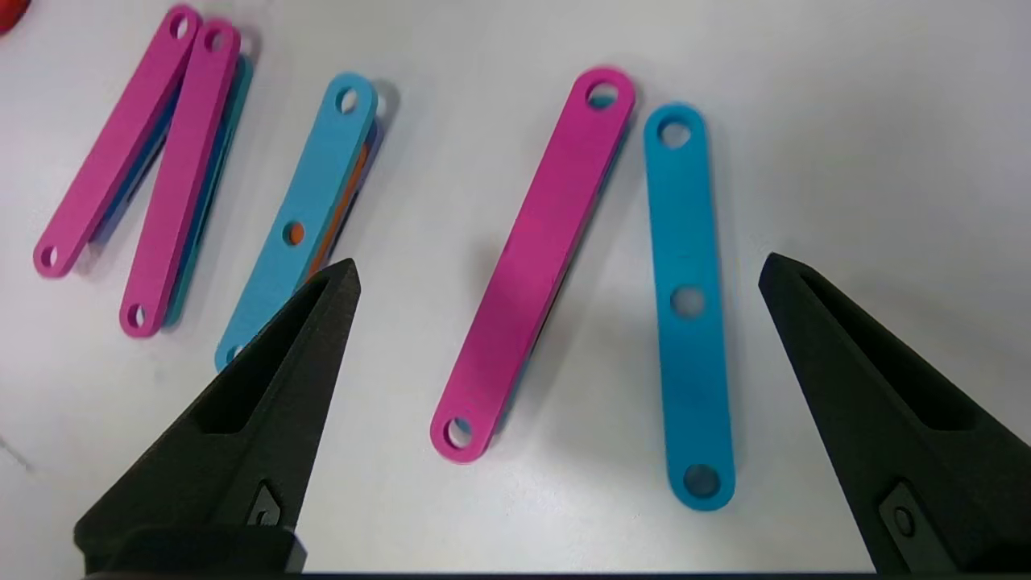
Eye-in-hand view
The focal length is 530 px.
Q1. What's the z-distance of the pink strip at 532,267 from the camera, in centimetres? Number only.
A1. 15.9

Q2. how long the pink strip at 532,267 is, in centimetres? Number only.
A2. 12.9

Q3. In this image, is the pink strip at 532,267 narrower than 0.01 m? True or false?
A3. false

